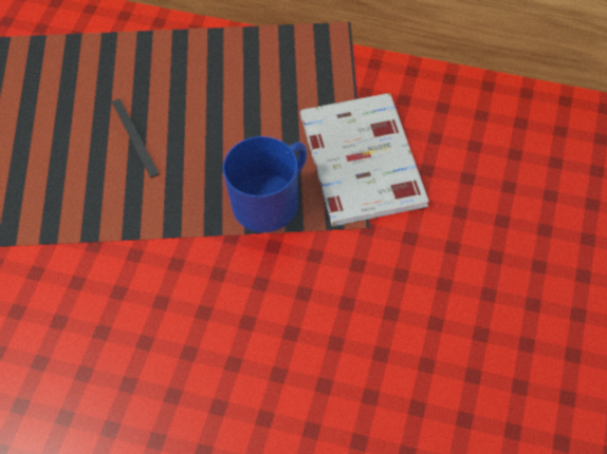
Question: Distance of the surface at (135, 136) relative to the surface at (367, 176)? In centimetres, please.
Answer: 30 centimeters

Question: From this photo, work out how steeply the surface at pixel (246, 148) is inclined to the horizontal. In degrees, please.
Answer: 89°

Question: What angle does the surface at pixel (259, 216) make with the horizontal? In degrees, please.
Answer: 88°

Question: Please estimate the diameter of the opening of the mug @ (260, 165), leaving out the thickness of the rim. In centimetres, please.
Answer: 8 centimeters

